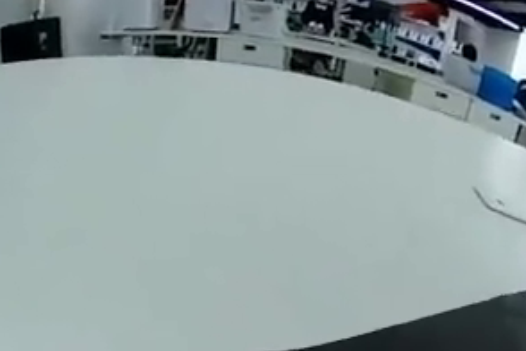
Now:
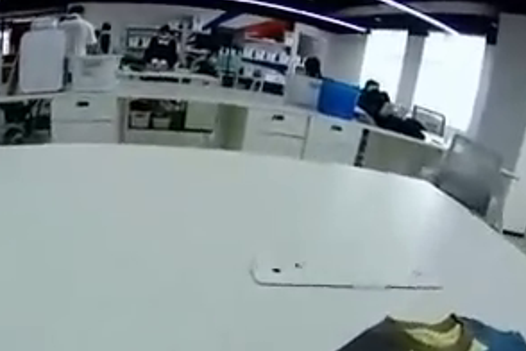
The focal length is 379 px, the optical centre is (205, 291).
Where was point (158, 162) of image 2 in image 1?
[356, 96]
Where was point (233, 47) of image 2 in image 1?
[389, 22]
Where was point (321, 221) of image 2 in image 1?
[516, 179]
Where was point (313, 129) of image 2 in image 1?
[474, 114]
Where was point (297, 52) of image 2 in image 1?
[454, 38]
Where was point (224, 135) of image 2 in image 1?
hidden
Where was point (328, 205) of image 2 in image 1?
[517, 169]
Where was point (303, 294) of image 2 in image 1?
[521, 228]
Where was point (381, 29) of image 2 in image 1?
out of view
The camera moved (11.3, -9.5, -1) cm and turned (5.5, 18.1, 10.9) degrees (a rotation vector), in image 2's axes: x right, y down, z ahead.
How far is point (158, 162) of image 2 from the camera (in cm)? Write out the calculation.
Same point in image 1: (356, 96)
Lens distortion: too large to triangulate
Depth ≈ 78.2 cm
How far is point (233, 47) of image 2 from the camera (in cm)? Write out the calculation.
Same point in image 1: (389, 22)
Lens distortion: too large to triangulate
Depth ≈ 500.2 cm
